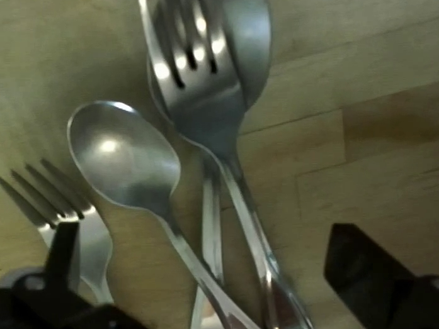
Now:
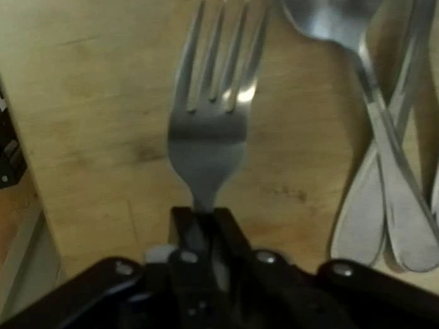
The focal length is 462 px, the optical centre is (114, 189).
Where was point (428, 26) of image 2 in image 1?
[219, 196]
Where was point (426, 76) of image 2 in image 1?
[233, 228]
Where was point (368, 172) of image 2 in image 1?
[202, 303]
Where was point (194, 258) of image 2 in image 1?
on the gripper
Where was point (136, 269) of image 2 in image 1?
on the gripper
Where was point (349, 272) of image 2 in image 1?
on the gripper
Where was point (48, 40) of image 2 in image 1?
out of view
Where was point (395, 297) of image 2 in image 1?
on the gripper
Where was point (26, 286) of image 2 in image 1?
out of view
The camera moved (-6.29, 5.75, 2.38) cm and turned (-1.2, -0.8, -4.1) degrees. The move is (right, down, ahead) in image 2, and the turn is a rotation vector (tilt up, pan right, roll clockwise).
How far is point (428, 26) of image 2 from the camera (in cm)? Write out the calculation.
In image 1: (219, 196)
Lens distortion: small
With the camera's turn undone = (219, 196) rotated by (1.2, 0.8, 4.1) degrees = (225, 194)
Parallax in x = 225 − 428 = -203 px
Pixels from centre = 225 − 114 = 111 px
Depth = (focal length × move right − pixels from centre × move ahead) ÷ parallax = (462 × (-6.29) − 111 × 2.38) ÷ (-203) = (-2905.98 − 264.18) ÷ (-203) = -3170.16 ÷ (-203) = 15.6 cm
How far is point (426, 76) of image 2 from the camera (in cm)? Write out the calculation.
In image 1: (233, 228)
Lens distortion: small
With the camera's turn undone = (233, 228) rotated by (1.2, 0.8, 4.1) degrees = (237, 227)
Parallax in x = 237 − 426 = -189 px
Pixels from centre = 237 − 114 = 123 px
Depth = (focal length × move right − pixels from centre × move ahead) ÷ parallax = (462 × (-6.29) − 123 × 2.38) ÷ (-189) = (-2905.98 − 292.74) ÷ (-189) = -3198.72 ÷ (-189) = 16.9 cm
